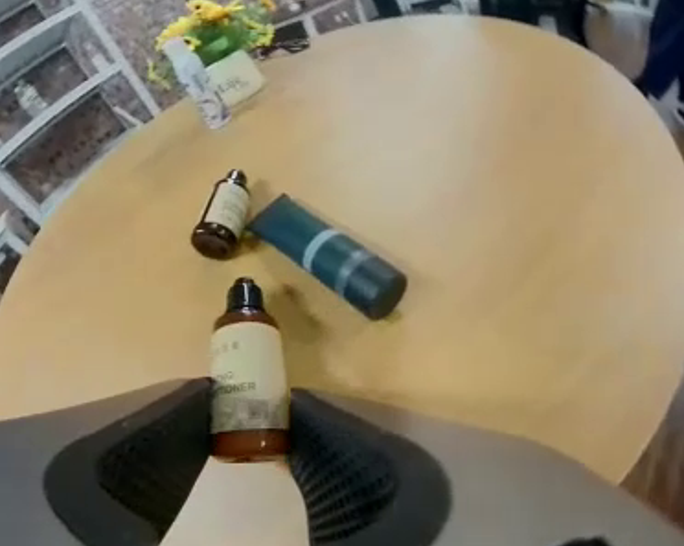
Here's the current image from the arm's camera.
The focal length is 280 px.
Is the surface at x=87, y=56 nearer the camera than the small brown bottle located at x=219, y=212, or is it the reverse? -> small brown bottle located at x=219, y=212
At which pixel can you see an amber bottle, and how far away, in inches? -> x=247, y=372, 4.0 in
